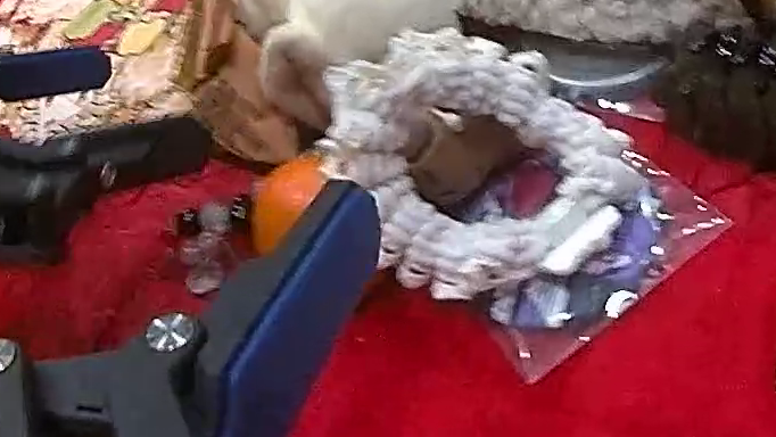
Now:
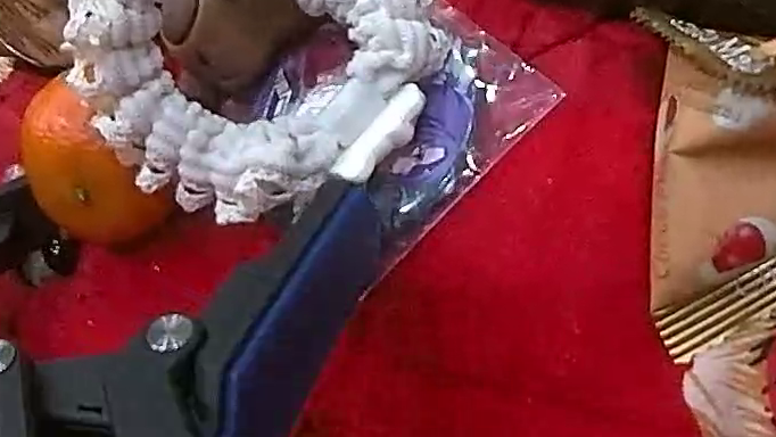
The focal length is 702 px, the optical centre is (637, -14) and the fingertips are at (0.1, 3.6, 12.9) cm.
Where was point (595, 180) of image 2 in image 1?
[751, 288]
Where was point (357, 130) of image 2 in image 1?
[563, 236]
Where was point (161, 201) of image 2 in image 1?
[385, 277]
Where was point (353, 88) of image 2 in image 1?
[563, 204]
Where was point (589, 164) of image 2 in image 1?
[747, 276]
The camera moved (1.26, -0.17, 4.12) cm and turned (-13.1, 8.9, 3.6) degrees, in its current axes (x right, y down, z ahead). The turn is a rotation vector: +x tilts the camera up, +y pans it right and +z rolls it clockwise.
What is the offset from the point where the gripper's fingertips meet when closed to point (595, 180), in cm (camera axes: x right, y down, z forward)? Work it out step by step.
In image 1: (751, 288)
Lens distortion: too large to triangulate
Depth ≈ 12.0 cm
Right of the camera = (x − centre x) × depth / focal length = (595 − 637) × 12.0 / 702 = -0.7 cm
Down from the camera = (y − centre y) × depth / focal length = (180 − (-14)) × 12.0 / 702 = 3.3 cm
Offset = (right, down, depth) − fingertips = (-0.7, 3.3, 12.0) − (0.1, 3.6, 12.9) = (-0.8, -0.3, -0.9) cm
Between the fingers? yes
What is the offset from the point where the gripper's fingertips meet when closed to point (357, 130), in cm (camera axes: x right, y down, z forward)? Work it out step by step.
In image 1: (563, 236)
Lens distortion: too large to triangulate
Depth ≈ 11.5 cm
Right of the camera ≈ -4.9 cm
Down from the camera ≈ 2.5 cm
Offset = (right, down, depth) − fingertips = (-4.9, 2.5, 11.5) − (0.1, 3.6, 12.9) = (-5.0, -1.1, -1.4) cm
Between the fingers? no
